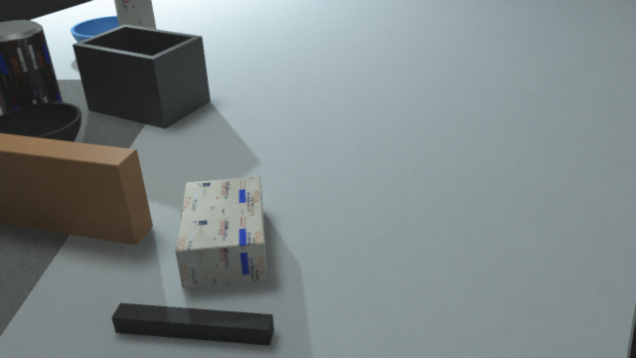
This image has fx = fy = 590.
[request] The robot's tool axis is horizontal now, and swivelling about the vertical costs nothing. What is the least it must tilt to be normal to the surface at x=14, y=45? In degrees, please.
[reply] approximately 0°
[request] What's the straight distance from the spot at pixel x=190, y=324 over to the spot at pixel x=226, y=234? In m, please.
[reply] approximately 0.078 meters
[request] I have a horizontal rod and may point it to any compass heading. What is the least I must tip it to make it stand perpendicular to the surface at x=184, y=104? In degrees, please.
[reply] approximately 0°
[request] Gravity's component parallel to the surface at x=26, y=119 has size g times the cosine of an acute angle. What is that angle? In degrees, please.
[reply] approximately 23°
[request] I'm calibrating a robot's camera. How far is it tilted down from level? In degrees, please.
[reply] approximately 31°
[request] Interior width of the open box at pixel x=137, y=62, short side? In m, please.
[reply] approximately 0.073 meters
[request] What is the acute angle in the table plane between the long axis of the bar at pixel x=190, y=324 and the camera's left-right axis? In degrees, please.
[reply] approximately 8°
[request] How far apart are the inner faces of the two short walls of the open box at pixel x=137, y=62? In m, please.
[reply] approximately 0.111 meters
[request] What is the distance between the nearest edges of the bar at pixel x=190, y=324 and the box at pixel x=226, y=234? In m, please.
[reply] approximately 0.035 meters
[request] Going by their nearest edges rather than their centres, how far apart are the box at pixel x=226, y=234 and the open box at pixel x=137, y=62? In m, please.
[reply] approximately 0.192 meters
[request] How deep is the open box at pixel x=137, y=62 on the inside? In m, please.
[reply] approximately 0.078 meters
